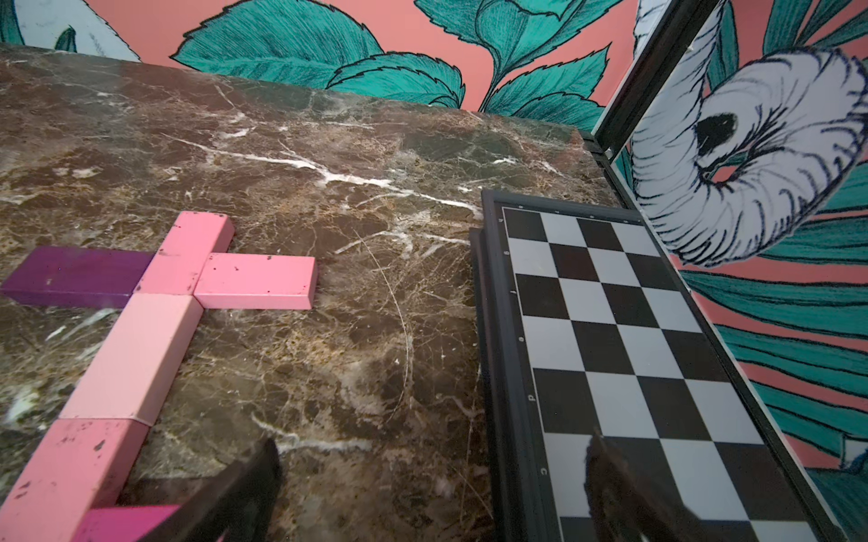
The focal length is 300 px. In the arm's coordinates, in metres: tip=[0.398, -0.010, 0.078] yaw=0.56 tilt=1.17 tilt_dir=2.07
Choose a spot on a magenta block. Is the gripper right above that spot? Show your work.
Magenta block: pixel (82, 283)
Going straight down, the gripper lands at: (413, 486)
Offset right in the picture ~ -0.181 m
Offset up in the picture ~ 0.078 m
Picture right, in the arm's axes = (cos(yaw), sin(yaw)) = (cos(0.56), sin(0.56)) = (0.847, 0.531)
Picture up, in the arm's axes = (-sin(yaw), cos(yaw)) = (-0.531, 0.847)
Move = offset right * picture right + offset up * picture up = -0.181 * (0.847, 0.531) + 0.078 * (-0.531, 0.847) = (-0.195, -0.030) m
Target = tip + move = (0.398, -0.010) + (-0.195, -0.030) = (0.203, -0.040) m
Length of the move = sqrt((-0.195)**2 + (-0.030)**2) = 0.197 m
Lined up (within 0.02 m)? 0.197 >= 0.02, so no
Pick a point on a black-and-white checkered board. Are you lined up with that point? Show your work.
Black-and-white checkered board: pixel (628, 373)
Going straight down, the gripper lands at: (413, 486)
Offset right in the picture ~ 0.105 m
Offset up in the picture ~ 0.044 m
Picture right, in the arm's axes = (cos(yaw), sin(yaw)) = (cos(0.56), sin(0.56)) = (0.847, 0.531)
Picture up, in the arm's axes = (-sin(yaw), cos(yaw)) = (-0.531, 0.847)
Move = offset right * picture right + offset up * picture up = 0.105 * (0.847, 0.531) + 0.044 * (-0.531, 0.847) = (0.066, 0.093) m
Target = tip + move = (0.398, -0.010) + (0.066, 0.093) = (0.464, 0.083) m
Length of the move = sqrt(0.066**2 + 0.093**2) = 0.114 m
Lined up (within 0.02 m)? 0.114 >= 0.02, so no
